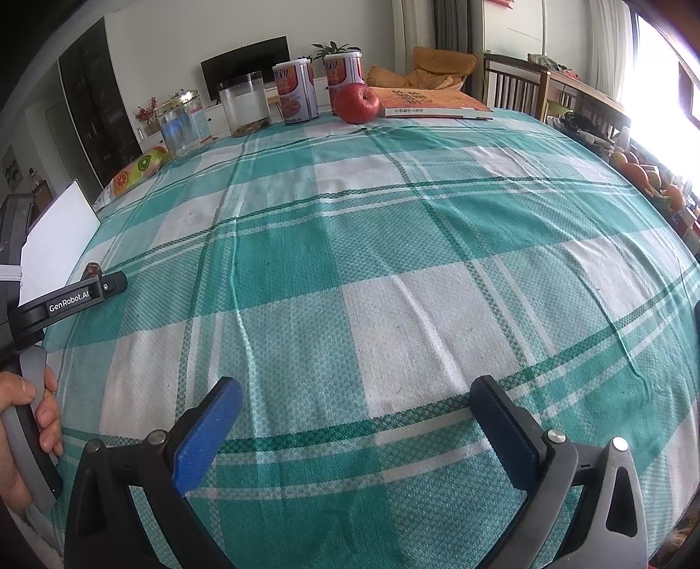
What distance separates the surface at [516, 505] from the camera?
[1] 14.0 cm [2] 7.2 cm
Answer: 2
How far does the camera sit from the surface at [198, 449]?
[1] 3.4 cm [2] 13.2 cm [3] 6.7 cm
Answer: 3
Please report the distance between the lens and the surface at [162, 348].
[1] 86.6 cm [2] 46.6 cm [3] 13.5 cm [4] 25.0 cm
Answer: 3
